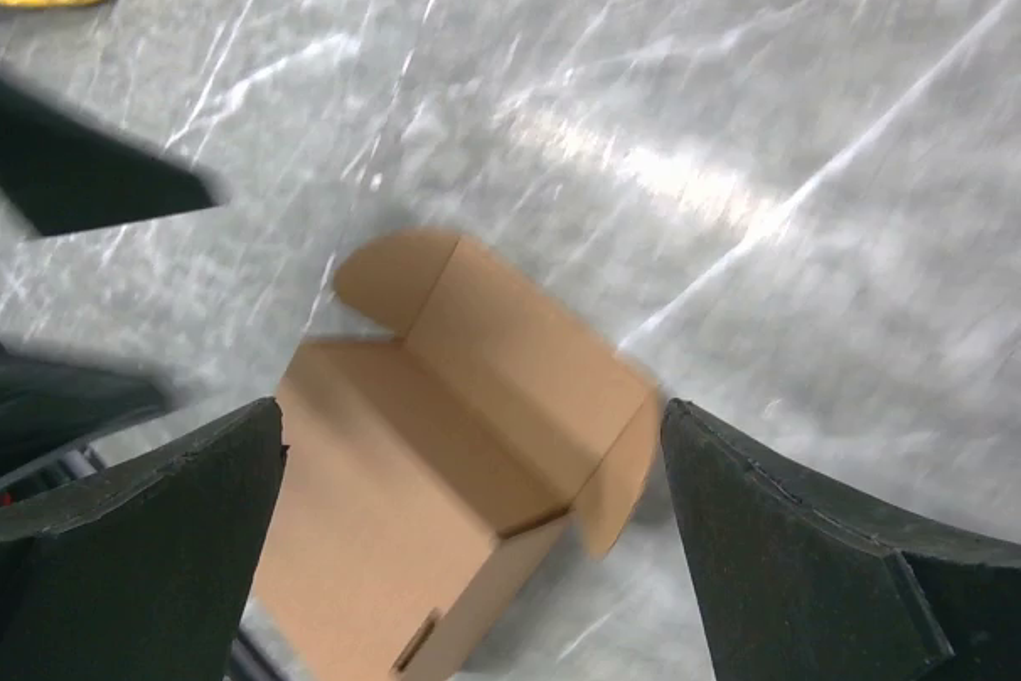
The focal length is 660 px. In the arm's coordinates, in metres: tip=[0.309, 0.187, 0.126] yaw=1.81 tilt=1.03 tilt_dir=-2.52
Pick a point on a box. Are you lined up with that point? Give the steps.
Box: pixel (450, 442)
Spot straight below the gripper: (648, 394)
Gap right in the picture ≈ -0.065 m
Gap up in the picture ≈ -0.019 m
Picture right, in the arm's axes = (cos(yaw), sin(yaw)) = (cos(1.81), sin(1.81)) = (-0.237, 0.972)
Picture up, in the arm's axes = (-sin(yaw), cos(yaw)) = (-0.972, -0.237)
Move = gap right × picture right + gap up × picture up = -0.065 × (-0.237, 0.972) + (-0.019) × (-0.972, -0.237) = (0.034, -0.059) m
Target = tip + move = (0.309, 0.187) + (0.034, -0.059) = (0.343, 0.128) m
Distance to move = √(0.034² + (-0.059)²) = 0.068 m
Lined up (within 0.02 m)? 0.068 ≥ 0.02, so no
